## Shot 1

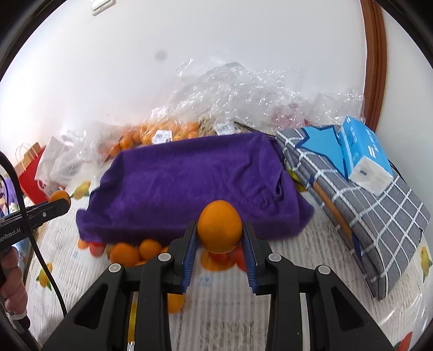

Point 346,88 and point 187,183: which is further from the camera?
point 346,88
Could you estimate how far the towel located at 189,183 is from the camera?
roughly 286 mm
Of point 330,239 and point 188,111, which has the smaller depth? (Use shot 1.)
point 330,239
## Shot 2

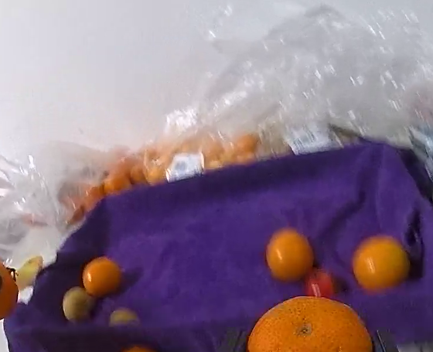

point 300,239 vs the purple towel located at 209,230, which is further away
the purple towel located at 209,230
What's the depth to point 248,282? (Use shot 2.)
roughly 254 mm
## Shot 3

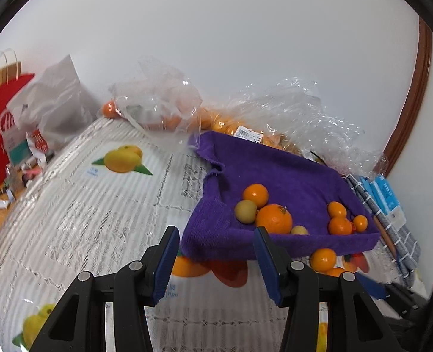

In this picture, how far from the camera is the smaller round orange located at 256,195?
roughly 219 mm
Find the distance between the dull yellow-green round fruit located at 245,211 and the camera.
roughly 197 mm
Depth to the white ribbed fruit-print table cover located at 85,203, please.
roughly 162 mm
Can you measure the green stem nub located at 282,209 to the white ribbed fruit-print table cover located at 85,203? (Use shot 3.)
roughly 220 mm
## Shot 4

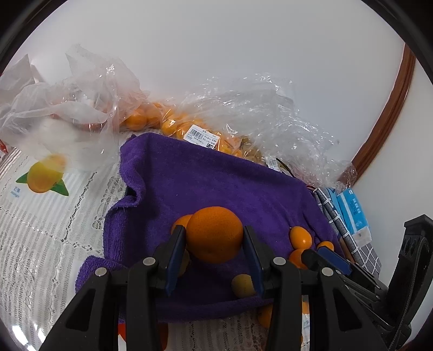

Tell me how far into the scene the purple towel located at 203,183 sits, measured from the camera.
roughly 233 mm
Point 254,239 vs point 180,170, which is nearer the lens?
point 254,239
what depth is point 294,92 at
roughly 340 mm
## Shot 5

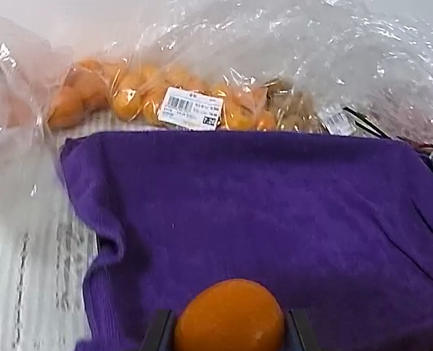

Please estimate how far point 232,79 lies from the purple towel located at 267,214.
roughly 160 mm
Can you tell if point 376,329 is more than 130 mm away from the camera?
yep
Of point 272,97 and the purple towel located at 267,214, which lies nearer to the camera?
the purple towel located at 267,214
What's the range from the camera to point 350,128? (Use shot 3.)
roughly 386 mm
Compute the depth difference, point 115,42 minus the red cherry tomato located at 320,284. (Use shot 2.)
roughly 322 mm
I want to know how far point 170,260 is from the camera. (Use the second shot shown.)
roughly 316 mm
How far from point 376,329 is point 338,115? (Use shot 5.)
roughly 240 mm
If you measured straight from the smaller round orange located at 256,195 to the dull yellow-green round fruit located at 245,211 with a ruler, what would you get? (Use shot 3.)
roughly 32 mm
